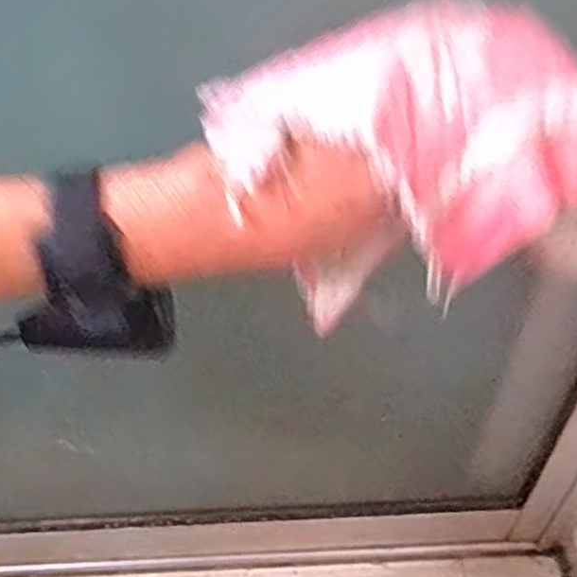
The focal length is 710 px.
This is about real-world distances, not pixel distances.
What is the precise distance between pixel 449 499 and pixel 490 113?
45.1cm

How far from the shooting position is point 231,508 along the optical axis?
2.202 ft

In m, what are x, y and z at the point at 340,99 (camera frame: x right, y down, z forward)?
(0.023, -0.082, 0.314)

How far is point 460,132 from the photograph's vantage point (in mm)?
330

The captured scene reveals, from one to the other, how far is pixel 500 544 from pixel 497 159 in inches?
20.15

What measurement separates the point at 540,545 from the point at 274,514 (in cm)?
27.9

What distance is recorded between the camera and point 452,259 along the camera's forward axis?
0.378 meters

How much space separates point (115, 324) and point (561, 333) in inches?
12.93

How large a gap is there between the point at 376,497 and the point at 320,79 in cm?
46.2

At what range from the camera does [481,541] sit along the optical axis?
721mm

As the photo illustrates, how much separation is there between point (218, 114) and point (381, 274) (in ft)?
0.503

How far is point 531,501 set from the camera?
0.675 metres

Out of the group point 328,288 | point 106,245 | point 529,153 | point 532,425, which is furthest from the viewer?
point 532,425

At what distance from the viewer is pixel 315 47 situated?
0.318 metres

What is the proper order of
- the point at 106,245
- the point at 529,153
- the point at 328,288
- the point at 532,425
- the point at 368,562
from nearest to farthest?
the point at 106,245 < the point at 529,153 < the point at 328,288 < the point at 532,425 < the point at 368,562

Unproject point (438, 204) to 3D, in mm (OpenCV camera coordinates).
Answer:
(74, -41, 353)

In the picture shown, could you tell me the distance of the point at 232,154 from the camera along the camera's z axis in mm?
315

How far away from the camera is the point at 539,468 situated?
629mm

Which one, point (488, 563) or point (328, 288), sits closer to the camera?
point (328, 288)

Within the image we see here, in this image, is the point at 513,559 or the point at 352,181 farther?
the point at 513,559

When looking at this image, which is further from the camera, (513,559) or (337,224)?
(513,559)

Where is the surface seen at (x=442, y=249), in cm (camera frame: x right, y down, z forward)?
(8.0, -2.0, 37.0)

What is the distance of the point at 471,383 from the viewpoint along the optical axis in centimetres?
57.1
